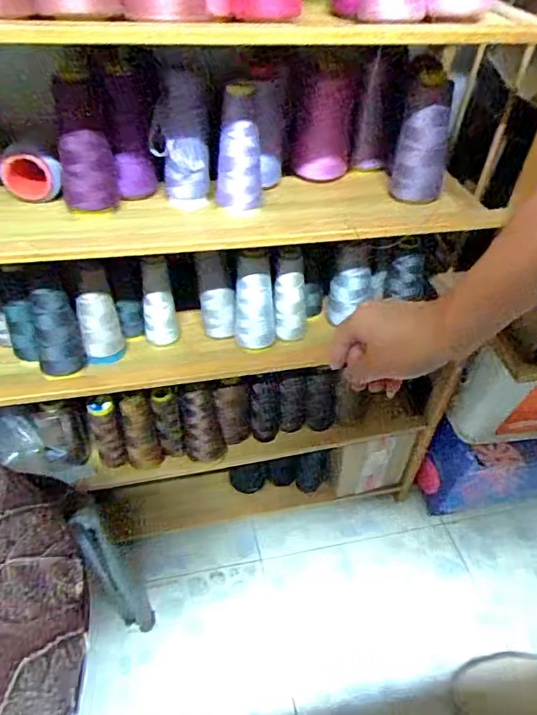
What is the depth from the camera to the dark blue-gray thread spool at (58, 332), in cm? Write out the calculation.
Opposite edges: (49, 287), (63, 377)
True size parallel to the image plane ≈ 8.8 cm
Size in pixels = √((63 - 49)² + (377 - 287)²) = 91 px
Focal length ≈ 520 px
Depth = focal length × true size / size in pixels = 520 × 8.8 / 91 = 50.3 cm
